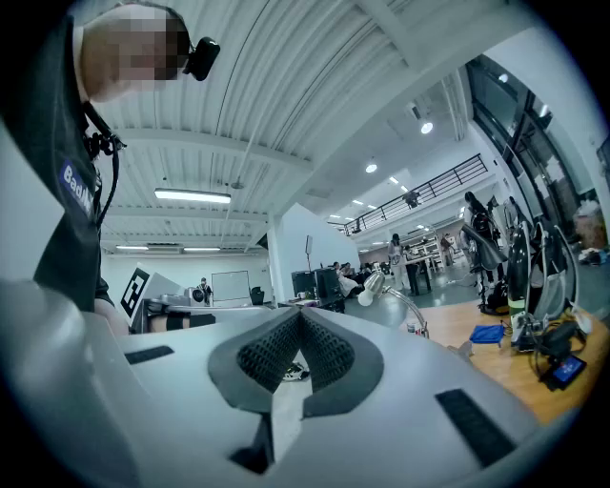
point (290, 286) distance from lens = 3.08 m
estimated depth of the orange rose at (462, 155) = Not found
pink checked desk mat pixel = No pink checked desk mat visible
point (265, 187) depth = 2.53 m
